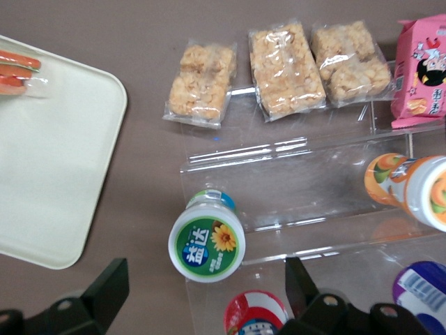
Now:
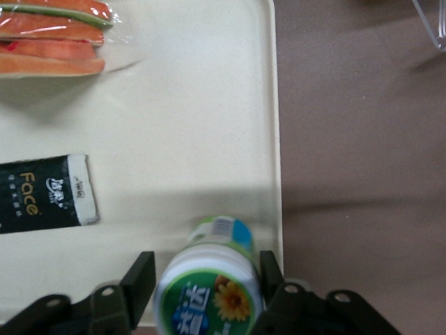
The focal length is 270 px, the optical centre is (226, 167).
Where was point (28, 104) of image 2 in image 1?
out of view
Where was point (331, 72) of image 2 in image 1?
[149, 148]
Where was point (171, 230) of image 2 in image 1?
[30, 199]
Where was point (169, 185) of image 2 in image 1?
[39, 173]
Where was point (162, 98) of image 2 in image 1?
[53, 123]
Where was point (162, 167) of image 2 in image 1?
[39, 162]
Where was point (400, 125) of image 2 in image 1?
[174, 188]
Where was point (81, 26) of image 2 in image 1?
[16, 68]
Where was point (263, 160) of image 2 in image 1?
[97, 179]
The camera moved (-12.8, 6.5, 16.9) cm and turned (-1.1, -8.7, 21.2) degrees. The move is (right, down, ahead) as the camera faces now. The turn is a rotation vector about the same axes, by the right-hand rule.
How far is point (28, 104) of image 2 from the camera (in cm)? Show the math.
Same point in image 1: out of view, so can't triangulate
Depth ≈ 21.9 cm
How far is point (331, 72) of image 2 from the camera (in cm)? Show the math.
Same point in image 1: (149, 148)
Lens distortion: small
With the camera's turn undone = (149, 148) rotated by (1.1, 8.7, -21.2) degrees = (188, 164)
Disparity in x = 188 − 331 = -143 px
Pixels from centre = 188 − 226 = -38 px
Depth = (focal length × move right − pixels from centre × move ahead) ÷ disparity = (270 × (-12.8) − (-38) × 16.9) ÷ (-143) = (-3456 − (-642.2)) ÷ (-143) = -2813.8 ÷ (-143) = 19.7 cm
